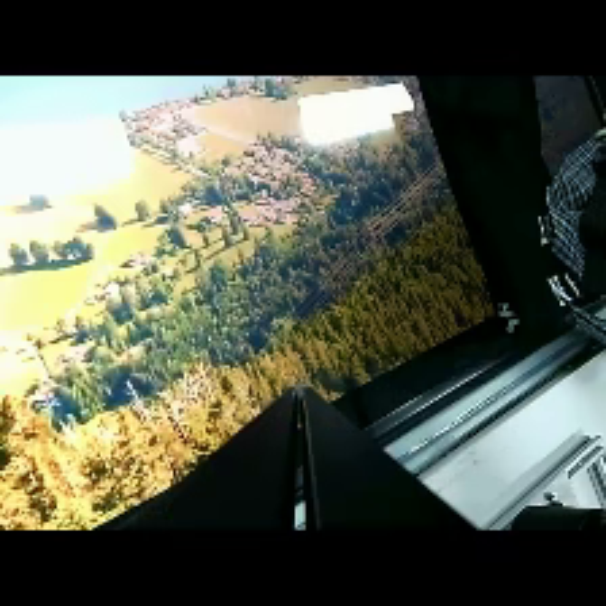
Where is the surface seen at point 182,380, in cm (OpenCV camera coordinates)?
(-7.3, 4.9, 47.6)

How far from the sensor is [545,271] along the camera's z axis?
752 millimetres

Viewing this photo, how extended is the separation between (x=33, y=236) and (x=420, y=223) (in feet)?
1.26

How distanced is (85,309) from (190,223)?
113 millimetres

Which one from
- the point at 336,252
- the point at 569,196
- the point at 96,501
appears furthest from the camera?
the point at 569,196

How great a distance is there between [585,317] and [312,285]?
376 millimetres

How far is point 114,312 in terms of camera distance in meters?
0.46

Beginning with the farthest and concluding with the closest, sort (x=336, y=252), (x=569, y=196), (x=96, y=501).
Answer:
(x=569, y=196) > (x=336, y=252) > (x=96, y=501)

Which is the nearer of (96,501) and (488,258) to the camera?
(96,501)

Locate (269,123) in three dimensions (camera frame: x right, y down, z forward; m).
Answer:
(-0.012, -0.169, 0.576)

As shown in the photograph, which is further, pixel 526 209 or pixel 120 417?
pixel 526 209

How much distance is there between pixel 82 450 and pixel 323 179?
0.32 metres

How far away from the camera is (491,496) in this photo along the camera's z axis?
2.056 ft

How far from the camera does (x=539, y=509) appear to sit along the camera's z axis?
2.063 feet

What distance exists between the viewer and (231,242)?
526 millimetres

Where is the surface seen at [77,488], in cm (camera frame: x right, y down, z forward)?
(-13.2, 11.3, 41.8)

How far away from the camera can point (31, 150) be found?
0.45m

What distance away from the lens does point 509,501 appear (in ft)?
2.08

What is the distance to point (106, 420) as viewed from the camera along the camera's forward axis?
43.8 centimetres

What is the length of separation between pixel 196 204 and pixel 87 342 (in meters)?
0.14

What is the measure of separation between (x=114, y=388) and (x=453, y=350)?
35.1 cm

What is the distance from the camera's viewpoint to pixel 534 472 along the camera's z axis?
667 millimetres
